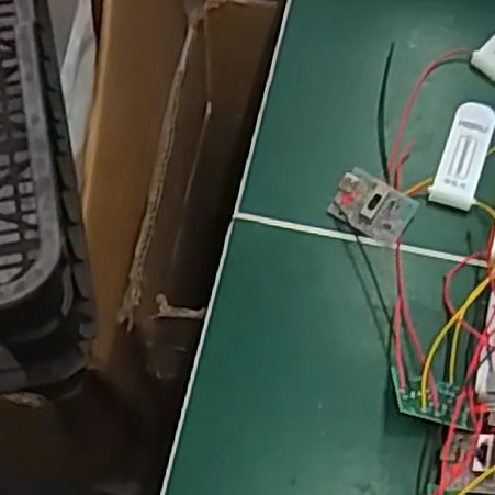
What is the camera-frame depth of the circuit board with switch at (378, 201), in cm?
38.1
